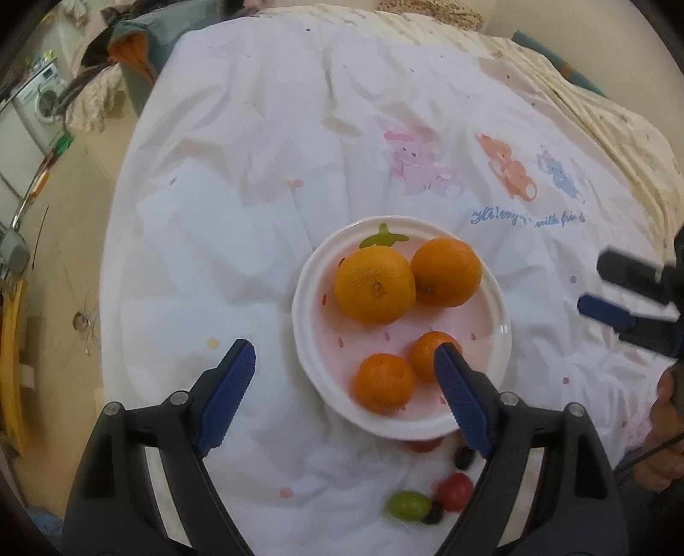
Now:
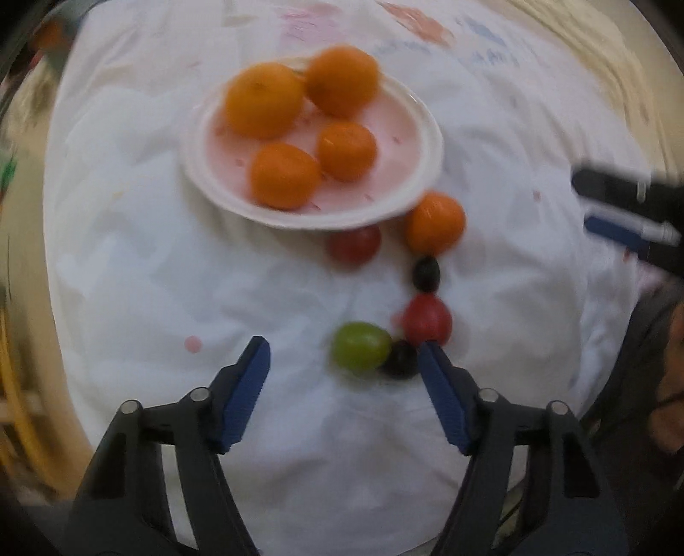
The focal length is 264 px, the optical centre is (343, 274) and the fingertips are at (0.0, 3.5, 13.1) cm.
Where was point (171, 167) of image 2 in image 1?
[272, 325]
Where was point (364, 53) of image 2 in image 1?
[471, 251]
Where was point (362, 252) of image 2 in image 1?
[427, 446]
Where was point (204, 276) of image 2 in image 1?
[302, 445]
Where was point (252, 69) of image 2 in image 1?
[373, 259]
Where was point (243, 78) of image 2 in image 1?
[363, 269]
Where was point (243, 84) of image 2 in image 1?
[363, 277]
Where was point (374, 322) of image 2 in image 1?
[420, 490]
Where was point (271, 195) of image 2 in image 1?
[374, 403]
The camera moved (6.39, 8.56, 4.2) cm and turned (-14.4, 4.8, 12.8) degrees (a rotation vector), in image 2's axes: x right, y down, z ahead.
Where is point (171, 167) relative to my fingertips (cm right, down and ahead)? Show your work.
In image 1: (272, 325)
Lens distortion: too large to triangulate
Depth by eye ≈ 15.6 cm
Right of the camera ≈ -13.0 cm
Down from the camera ≈ -8.1 cm
From the fingertips = (right, down, depth) - fingertips = (-13.0, -8.1, 15.6) - (0.0, 3.5, 13.1) = (-13.0, -11.6, 2.5) cm
Between the fingers? no
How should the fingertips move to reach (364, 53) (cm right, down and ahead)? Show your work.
In image 1: (471, 251)
Lens distortion: too large to triangulate
Depth by eye ≈ 15.4 cm
Right of the camera ≈ 1.7 cm
Down from the camera ≈ -17.5 cm
From the fingertips = (right, down, depth) - fingertips = (1.7, -17.5, 15.4) - (0.0, 3.5, 13.1) = (1.7, -21.0, 2.3) cm
Between the fingers? no
